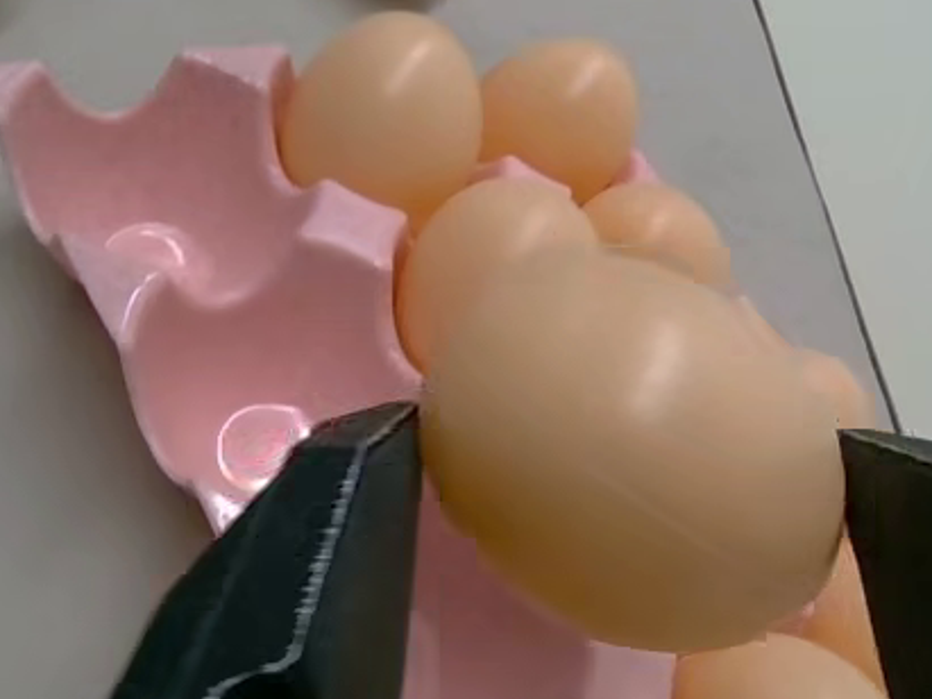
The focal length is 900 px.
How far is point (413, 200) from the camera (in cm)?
17.3
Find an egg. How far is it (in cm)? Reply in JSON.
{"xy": [629, 450], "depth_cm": 8.5}
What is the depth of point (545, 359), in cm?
8.9
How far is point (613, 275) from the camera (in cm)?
9.5
